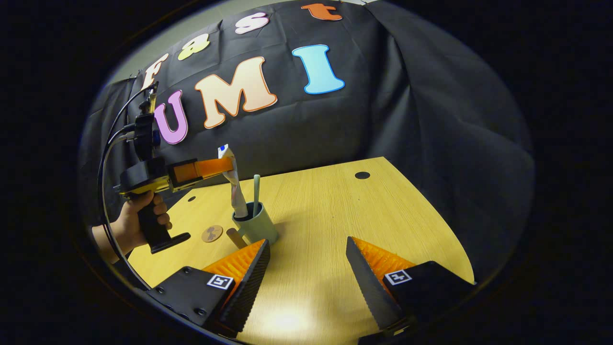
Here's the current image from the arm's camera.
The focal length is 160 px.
Query: Looking at this photo, what's the depth of the toothbrush near x=256, y=194? Reply in plain English.
Result: Around 31.4 centimetres.
Query: Looking at this photo, what's the depth of the coaster near x=211, y=233? Reply in plain English.
Result: Around 36.8 centimetres.
Query: Looking at this photo, what's the depth of the table near x=345, y=215? Reply in plain English.
Result: Around 35.7 centimetres.
Query: Looking at this photo, what's the depth of the spot at x=407, y=121? Reply in plain English.
Result: Around 56.4 centimetres.
